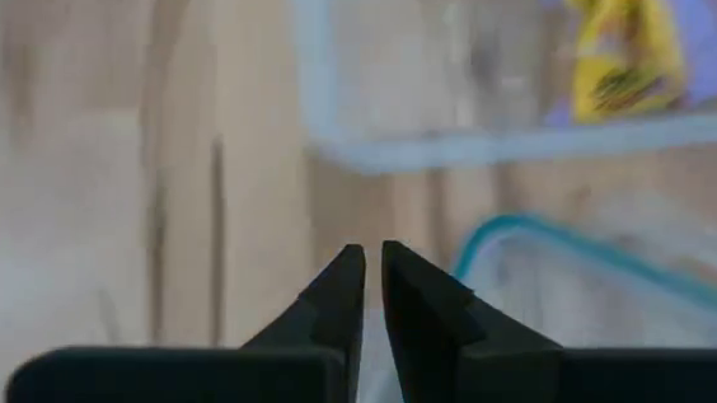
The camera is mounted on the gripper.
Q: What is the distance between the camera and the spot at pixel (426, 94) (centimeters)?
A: 21.3 centimeters.
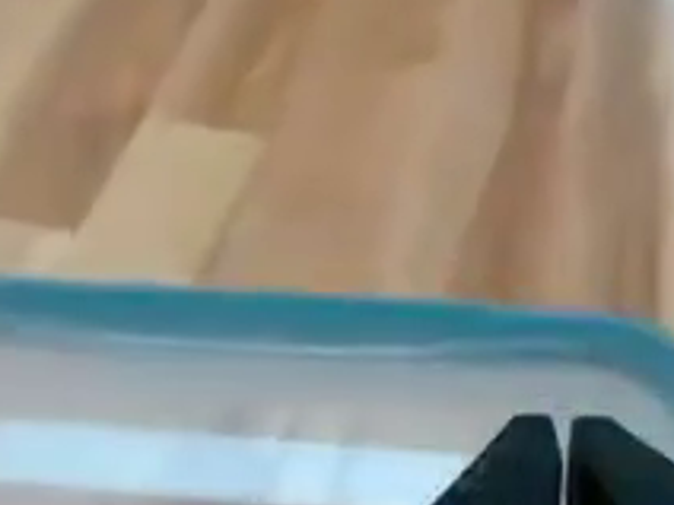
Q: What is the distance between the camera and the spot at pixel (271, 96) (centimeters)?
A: 35.6 centimeters.
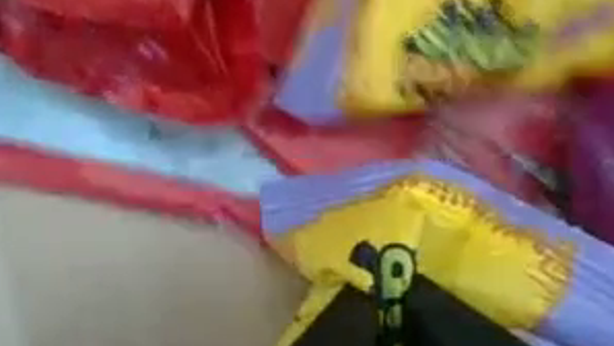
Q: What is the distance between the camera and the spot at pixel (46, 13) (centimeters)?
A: 11.0 centimeters.
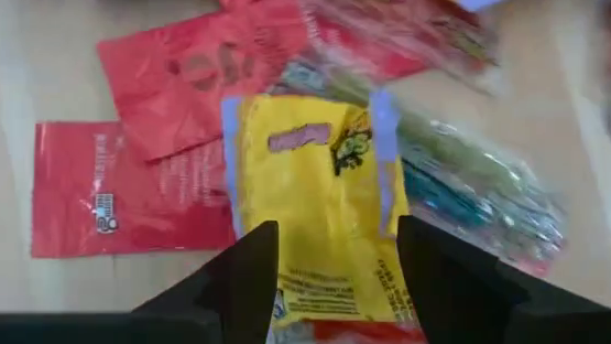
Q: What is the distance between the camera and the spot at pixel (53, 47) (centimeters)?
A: 13.1 centimeters.
